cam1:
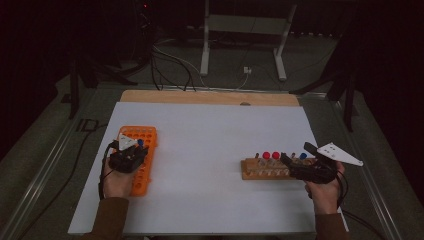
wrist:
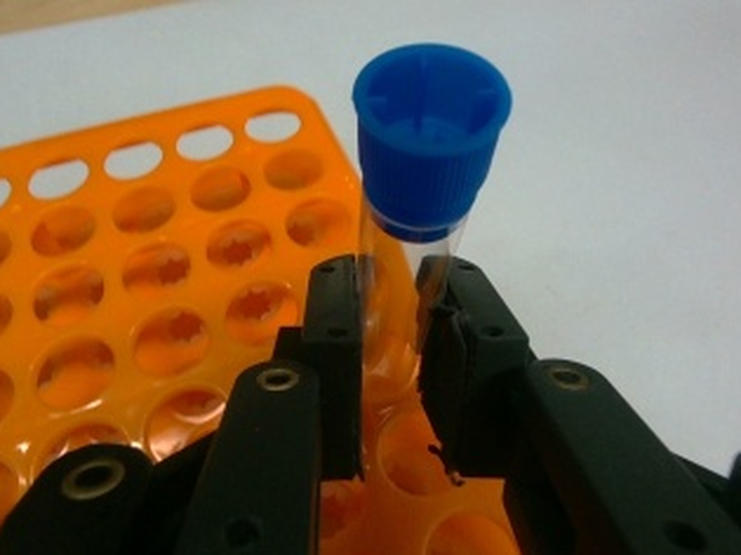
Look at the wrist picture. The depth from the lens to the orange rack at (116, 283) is 134 mm.
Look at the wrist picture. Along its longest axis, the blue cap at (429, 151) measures 20 mm.
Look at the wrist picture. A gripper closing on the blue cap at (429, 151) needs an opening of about 13 mm.
